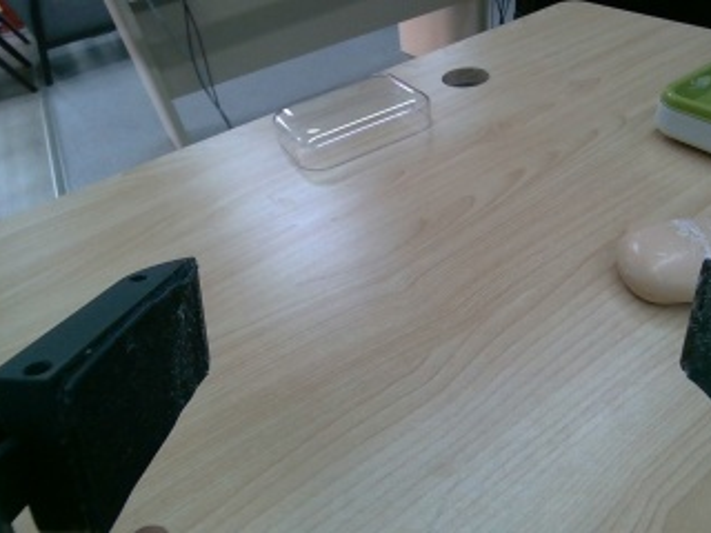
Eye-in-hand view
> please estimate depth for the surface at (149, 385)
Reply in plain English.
As far as I can tell, the surface at (149, 385) is 7.5 cm from the camera.
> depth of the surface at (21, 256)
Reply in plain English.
The camera sees the surface at (21, 256) at a depth of 39.9 cm.
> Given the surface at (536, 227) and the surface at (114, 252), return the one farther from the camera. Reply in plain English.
Of the surface at (536, 227) and the surface at (114, 252), the one with the larger depth is the surface at (114, 252).
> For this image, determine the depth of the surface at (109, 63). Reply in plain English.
The distance from the camera to the surface at (109, 63) is 317.1 cm.
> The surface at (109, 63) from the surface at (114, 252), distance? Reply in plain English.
Measured in 3D, the distance from the surface at (109, 63) to the surface at (114, 252) is 336.2 cm.
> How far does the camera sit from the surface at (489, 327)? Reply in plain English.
From the viewpoint of this photo, the surface at (489, 327) is 26.2 cm away.
